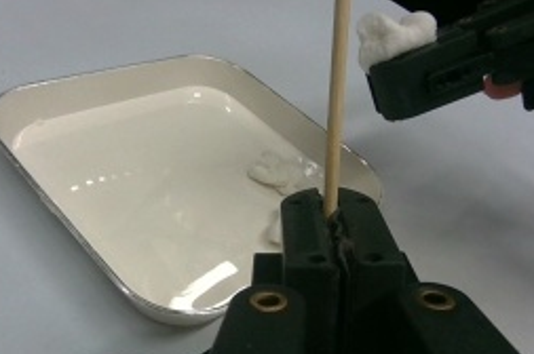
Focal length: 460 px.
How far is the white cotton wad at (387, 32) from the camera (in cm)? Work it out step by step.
True size ≈ 2.9 cm
Edge pixels: (358, 46), (430, 14)
Apparent size = √((430 - 358)² + (46 - 14)²) = 79 px
Depth = focal length × true size / apparent size = 460 × 2.9 / 79 = 16.9 cm
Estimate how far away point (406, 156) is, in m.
0.307
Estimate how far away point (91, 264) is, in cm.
18.1
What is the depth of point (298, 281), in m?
0.079
